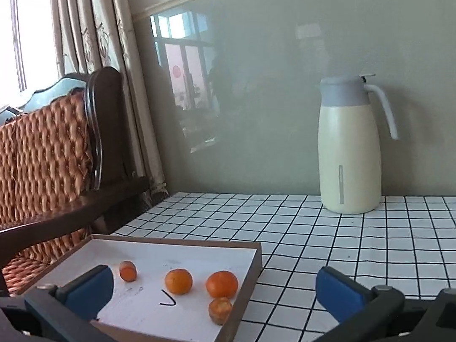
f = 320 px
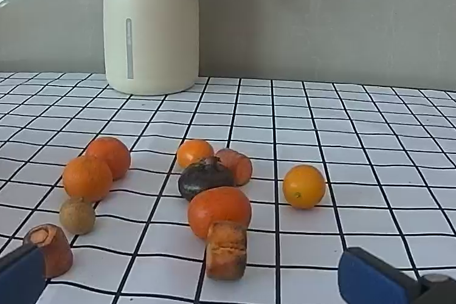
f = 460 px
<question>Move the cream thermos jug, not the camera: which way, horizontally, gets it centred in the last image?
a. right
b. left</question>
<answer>a.</answer>
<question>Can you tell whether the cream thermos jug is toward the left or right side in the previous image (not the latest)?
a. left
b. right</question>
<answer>b.</answer>
